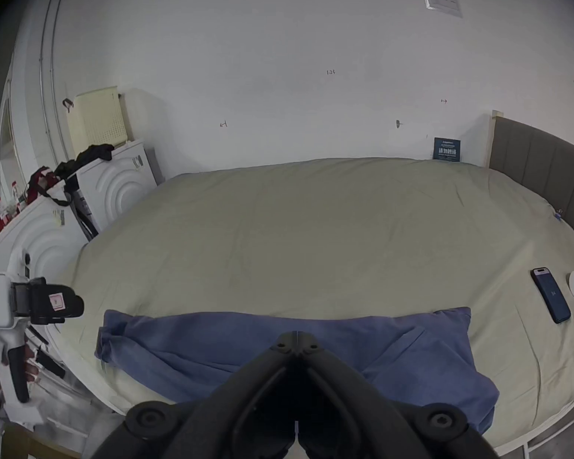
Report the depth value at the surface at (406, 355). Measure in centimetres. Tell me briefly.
Relative to the camera, the surface at (406, 355) sits at a depth of 18cm.
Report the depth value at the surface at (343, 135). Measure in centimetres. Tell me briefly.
Relative to the camera, the surface at (343, 135) sits at a depth of 104cm.
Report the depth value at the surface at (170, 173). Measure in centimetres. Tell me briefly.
Relative to the camera, the surface at (170, 173) sits at a depth of 140cm.
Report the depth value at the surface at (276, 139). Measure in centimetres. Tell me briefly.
Relative to the camera, the surface at (276, 139) sits at a depth of 113cm.
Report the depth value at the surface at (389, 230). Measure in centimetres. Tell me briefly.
Relative to the camera, the surface at (389, 230) sits at a depth of 46cm.
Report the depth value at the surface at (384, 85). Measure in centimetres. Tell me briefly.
Relative to the camera, the surface at (384, 85) sits at a depth of 84cm.
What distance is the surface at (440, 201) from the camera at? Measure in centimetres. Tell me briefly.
The estimated depth of the surface at (440, 201) from the camera is 53cm.
